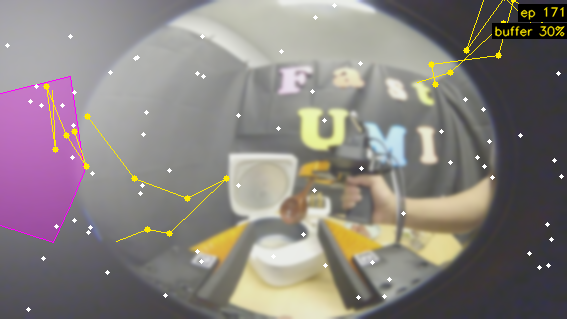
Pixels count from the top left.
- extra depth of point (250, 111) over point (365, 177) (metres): 0.894
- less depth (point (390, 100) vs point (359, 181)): point (359, 181)
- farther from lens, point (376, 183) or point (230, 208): point (230, 208)
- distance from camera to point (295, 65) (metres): 1.009
